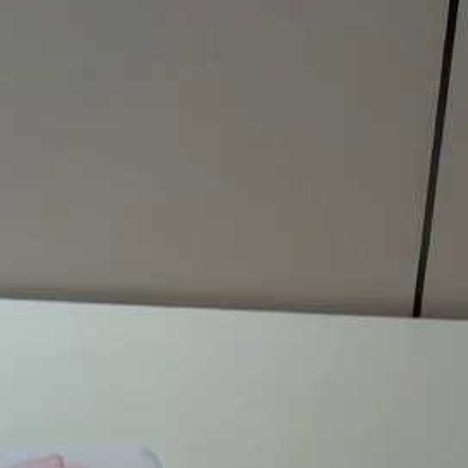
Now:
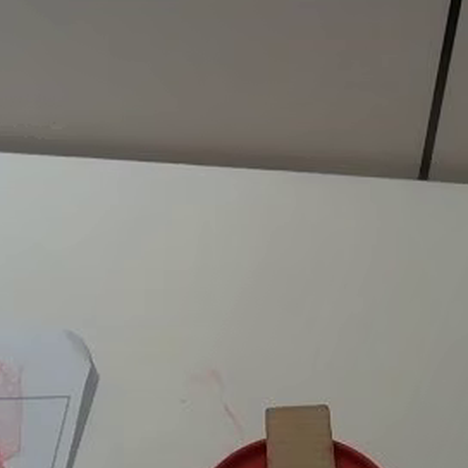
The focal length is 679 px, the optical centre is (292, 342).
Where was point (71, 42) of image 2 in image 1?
[137, 220]
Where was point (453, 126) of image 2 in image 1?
[436, 274]
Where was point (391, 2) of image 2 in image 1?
[382, 188]
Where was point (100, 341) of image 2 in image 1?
[167, 454]
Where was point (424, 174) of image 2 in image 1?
[416, 312]
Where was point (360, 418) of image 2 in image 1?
out of view
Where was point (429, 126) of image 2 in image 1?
[417, 275]
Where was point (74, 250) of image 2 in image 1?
[143, 382]
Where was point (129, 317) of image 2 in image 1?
[189, 434]
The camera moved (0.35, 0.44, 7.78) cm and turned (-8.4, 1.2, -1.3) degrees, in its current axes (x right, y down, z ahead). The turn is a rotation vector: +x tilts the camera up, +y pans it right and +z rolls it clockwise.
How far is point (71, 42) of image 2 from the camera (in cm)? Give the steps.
In image 1: (137, 220)
Lens distortion: small
Corrected for the turn = (137, 220) rotated by (8.4, -1.2, 1.3) degrees = (120, 109)
Shift in y = 109 - 42 = 67 px
Pixels from centre = 109 - 342 = -233 px
Depth = (focal length * move down - pixels from centre * move ahead) / shift = (679 * 0.44 - (-233) * 7.78) / 67 = (298.76 - (-1812.74)) / 67 = 2111.5 / 67 = 31.5 cm
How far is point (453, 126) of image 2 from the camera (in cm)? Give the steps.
In image 1: (436, 274)
Lens distortion: small
Corrected for the turn = (436, 274) rotated by (8.4, -1.2, 1.3) degrees = (427, 175)
Shift in y = 175 - 126 = 49 px
Pixels from centre = 175 - 342 = -167 px
Depth = (focal length * move down - pixels from centre * move ahead) / shift = (679 * 0.44 - (-167) * 7.78) / 49 = (298.76 - (-1299.26)) / 49 = 1598.02 / 49 = 32.6 cm
